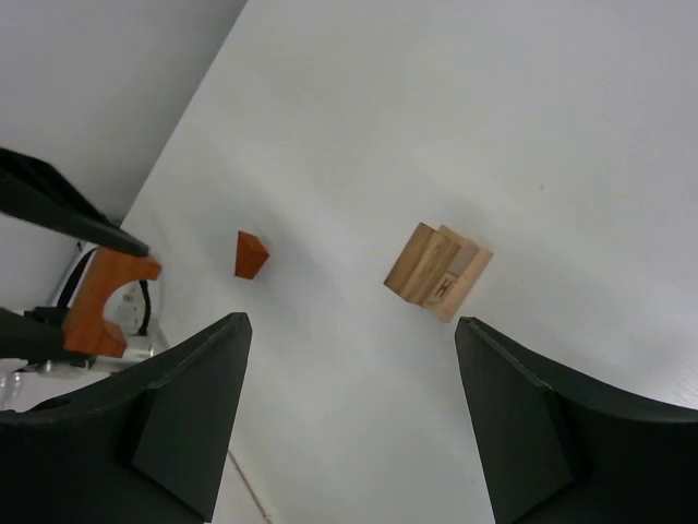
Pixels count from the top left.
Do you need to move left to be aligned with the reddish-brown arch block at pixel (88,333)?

yes

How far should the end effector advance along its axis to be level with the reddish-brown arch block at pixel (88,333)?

approximately 4.6 cm

